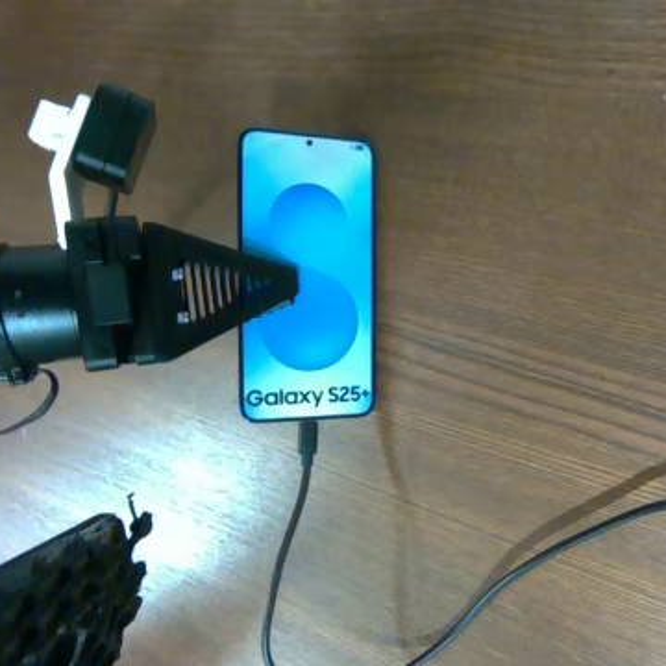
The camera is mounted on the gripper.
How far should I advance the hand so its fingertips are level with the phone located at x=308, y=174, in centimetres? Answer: The gripper's remaining advance to be level with the phone located at x=308, y=174 is 26.4 centimetres.
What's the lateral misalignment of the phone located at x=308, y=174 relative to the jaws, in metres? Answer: The lateral move that lines the hand up with the phone located at x=308, y=174 is 0.065 metres to the left.
